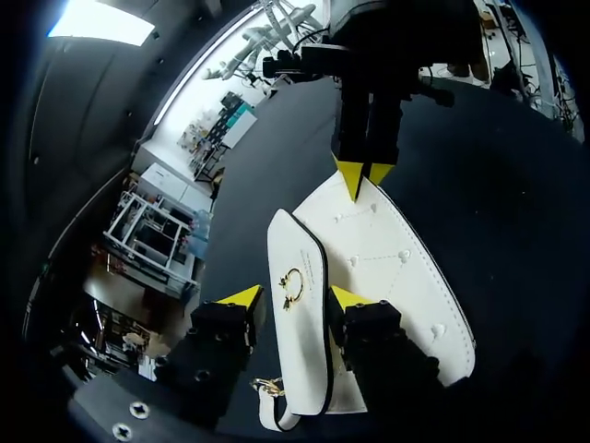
> Find the depth of the point at 320,332. Answer in centimeters.
11.4 centimeters
> Give the depth of the point at 289,65 relative to the camera. Answer in centimeters.
9.6 centimeters
> Tell me the distance from the viewpoint to the point at 198,67. Answer in centimeters.
382.9 centimeters
> Next, the distance between the point at 320,332 and the point at 289,65. Answer in centimeters.
17.6 centimeters
> Check whether the point at 379,277 lies at a greater depth than the point at 194,68.
no
> Of the point at 140,232 and the point at 452,159, which sits deeper in the scene?
the point at 140,232
